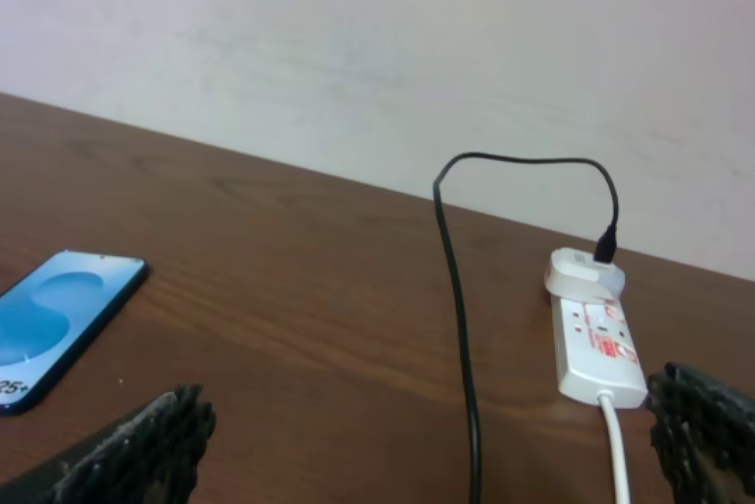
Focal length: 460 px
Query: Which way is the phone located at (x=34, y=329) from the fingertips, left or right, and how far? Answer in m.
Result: 0.255 m left.
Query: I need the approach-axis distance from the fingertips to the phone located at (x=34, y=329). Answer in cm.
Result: About 17.8 cm.
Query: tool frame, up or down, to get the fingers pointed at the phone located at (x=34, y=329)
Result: Down.
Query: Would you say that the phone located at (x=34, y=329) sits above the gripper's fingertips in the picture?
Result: Yes.
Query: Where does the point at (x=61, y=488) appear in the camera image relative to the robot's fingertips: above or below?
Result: Below.
